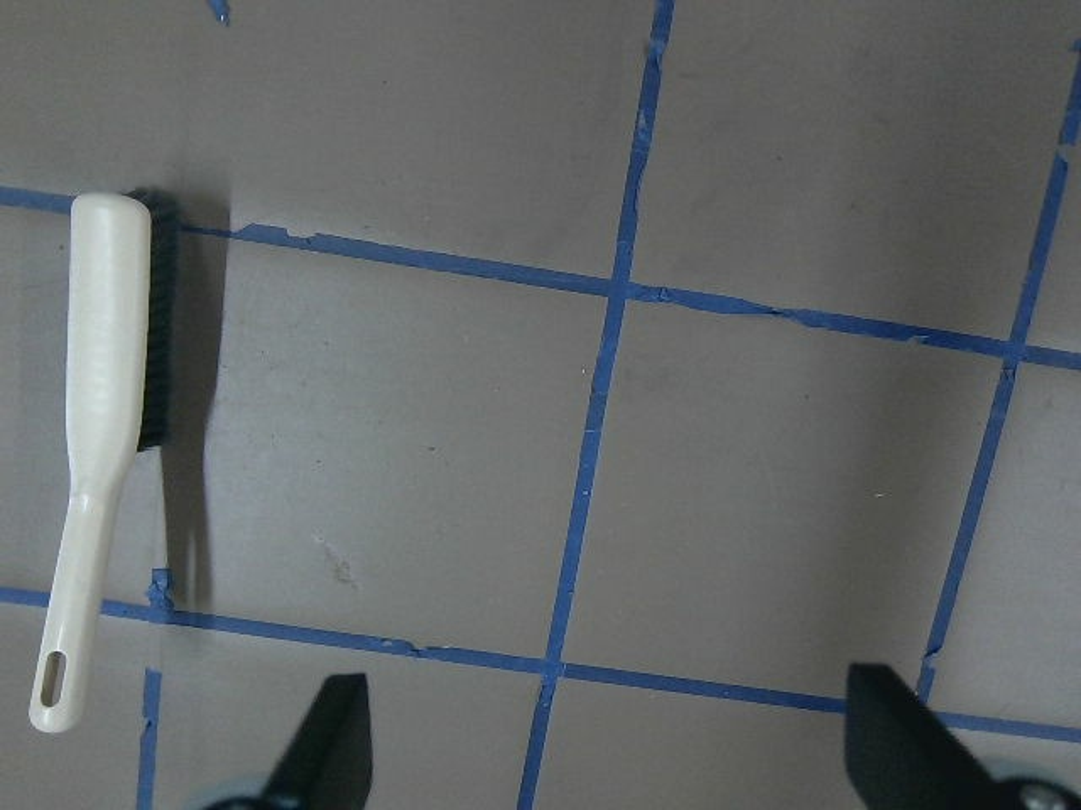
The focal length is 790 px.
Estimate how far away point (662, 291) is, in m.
0.45
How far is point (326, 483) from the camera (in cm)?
46.9
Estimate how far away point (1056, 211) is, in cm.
44.6
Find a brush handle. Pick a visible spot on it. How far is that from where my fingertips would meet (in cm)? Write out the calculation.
Where the fingertips would meet: at (601, 687), depth ≈ 16.0 cm
Brush handle: at (110, 223), depth ≈ 39.2 cm
Ahead = object depth − fingertip depth = 39.2 − 16.0 = 23.2 cm
Right of the fingertips ≈ -22.9 cm
Down from the fingertips ≈ -14.9 cm
Distance = √(ahead² + right² + down²) = √(23.2² + (-22.9)² + (-14.9)²) = 35.8 cm
